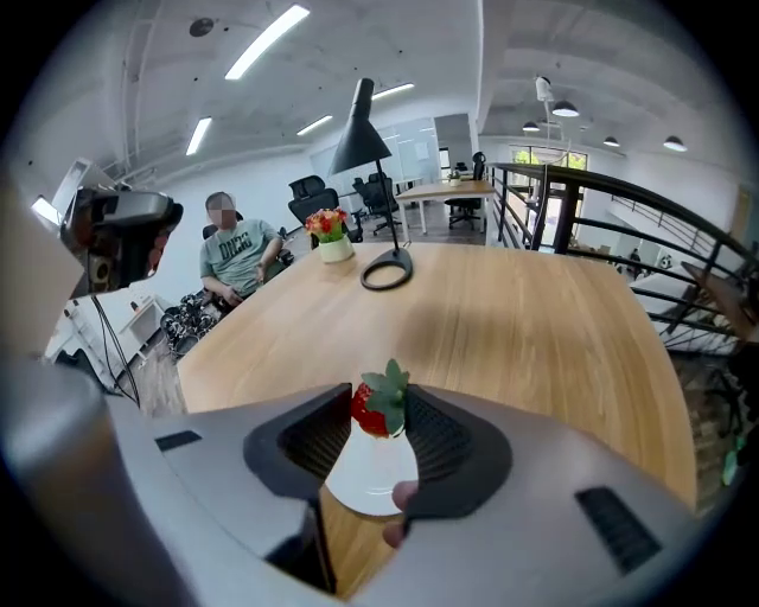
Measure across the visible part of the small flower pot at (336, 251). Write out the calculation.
Actual size ≈ 12.1 cm
Opposite edges: (321, 255), (352, 246)
Size in the image = √((352 − 321)² + (255 − 246)²) = 32 px
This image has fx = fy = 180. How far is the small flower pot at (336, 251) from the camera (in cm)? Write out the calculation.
Distance = focal length × actual size / size in the image = 180 × 12.1 / 32 = 68.1 cm
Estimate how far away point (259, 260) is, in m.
1.039
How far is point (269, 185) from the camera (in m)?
4.345
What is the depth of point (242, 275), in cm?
97.4
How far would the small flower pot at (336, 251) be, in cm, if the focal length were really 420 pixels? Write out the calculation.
Distance = focal length × actual size / size in the image = 420 × 12.1 / 32 = 158.8 cm
